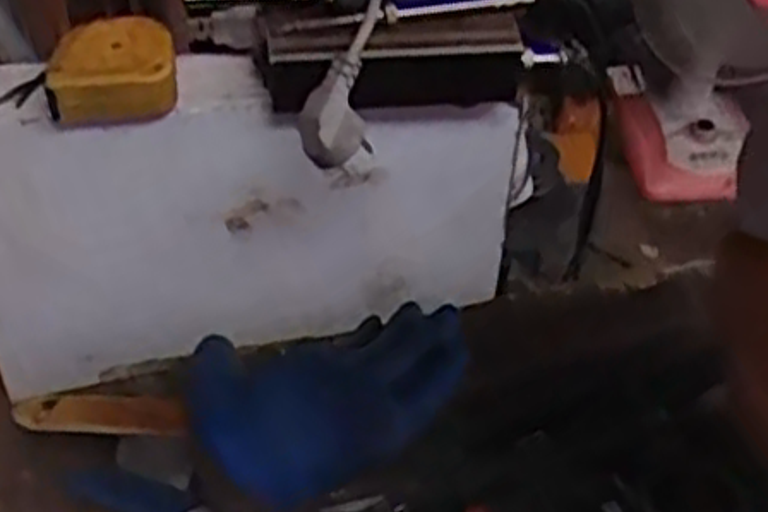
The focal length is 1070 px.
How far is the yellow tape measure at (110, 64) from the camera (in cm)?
62.2
